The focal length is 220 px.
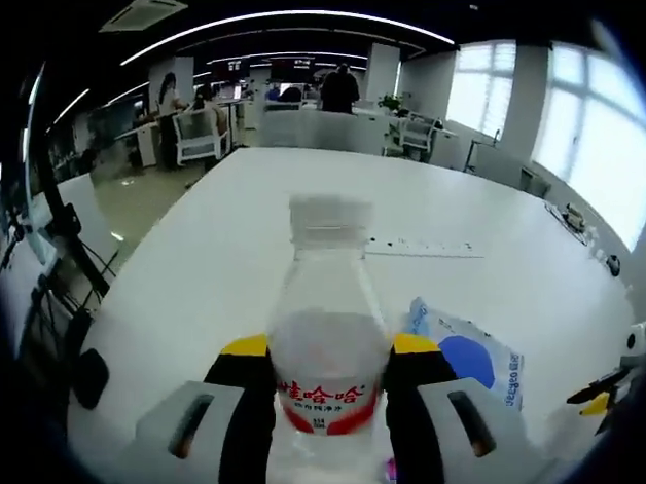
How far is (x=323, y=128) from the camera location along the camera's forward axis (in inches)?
34.68

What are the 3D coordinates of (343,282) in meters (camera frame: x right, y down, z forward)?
(0.007, 0.014, 0.075)

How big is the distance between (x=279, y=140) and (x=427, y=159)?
2.681 metres

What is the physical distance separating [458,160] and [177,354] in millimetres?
3665

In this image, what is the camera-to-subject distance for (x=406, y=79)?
4358 mm

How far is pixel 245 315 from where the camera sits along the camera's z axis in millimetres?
259

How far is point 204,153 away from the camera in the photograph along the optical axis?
182.3 centimetres

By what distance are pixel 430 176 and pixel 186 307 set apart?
828 millimetres

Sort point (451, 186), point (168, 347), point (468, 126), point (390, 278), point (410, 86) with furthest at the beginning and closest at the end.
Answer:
point (410, 86) → point (468, 126) → point (451, 186) → point (390, 278) → point (168, 347)

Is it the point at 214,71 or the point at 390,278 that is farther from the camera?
the point at 214,71

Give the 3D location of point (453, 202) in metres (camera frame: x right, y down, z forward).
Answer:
(0.389, -0.117, 0.562)

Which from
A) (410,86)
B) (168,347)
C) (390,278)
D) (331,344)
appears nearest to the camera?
(331,344)

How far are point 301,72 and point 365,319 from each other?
11.370 feet

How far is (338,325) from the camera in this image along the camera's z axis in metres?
0.071

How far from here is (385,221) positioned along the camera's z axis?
44.9 cm

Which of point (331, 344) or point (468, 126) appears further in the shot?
point (468, 126)

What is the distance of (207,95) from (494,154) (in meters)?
2.671

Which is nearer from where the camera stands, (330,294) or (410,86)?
(330,294)

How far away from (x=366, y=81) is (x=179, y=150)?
4411 millimetres

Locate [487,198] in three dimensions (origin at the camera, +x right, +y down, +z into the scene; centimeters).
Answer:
(61.8, -16.3, 63.9)

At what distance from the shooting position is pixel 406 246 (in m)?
0.390

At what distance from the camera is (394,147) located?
2.847 metres

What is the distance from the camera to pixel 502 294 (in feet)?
0.972
